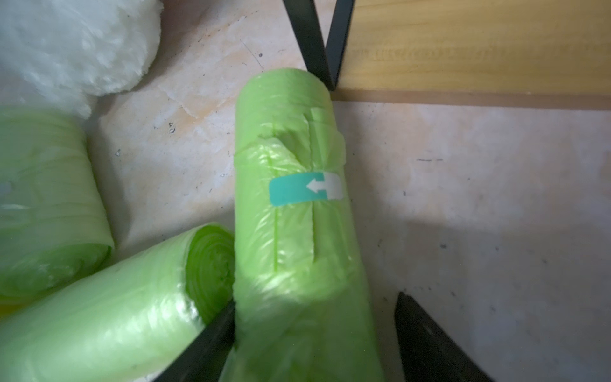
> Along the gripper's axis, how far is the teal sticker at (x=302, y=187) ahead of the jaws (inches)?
0.3 in
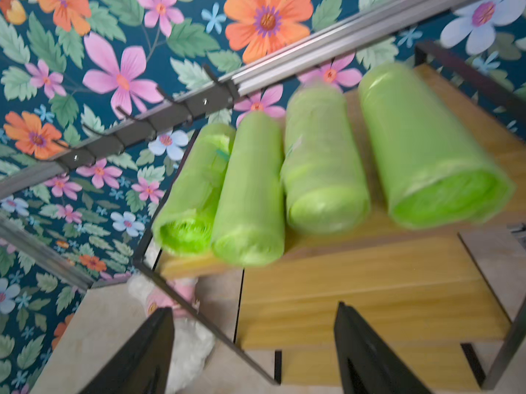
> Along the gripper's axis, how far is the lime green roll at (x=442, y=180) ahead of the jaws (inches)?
2.1 in
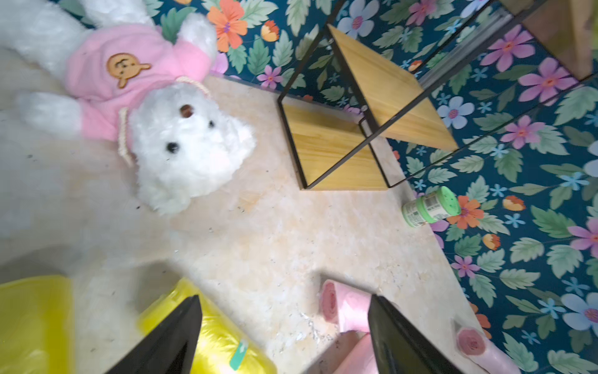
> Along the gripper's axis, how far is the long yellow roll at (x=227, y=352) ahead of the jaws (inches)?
1.8 in
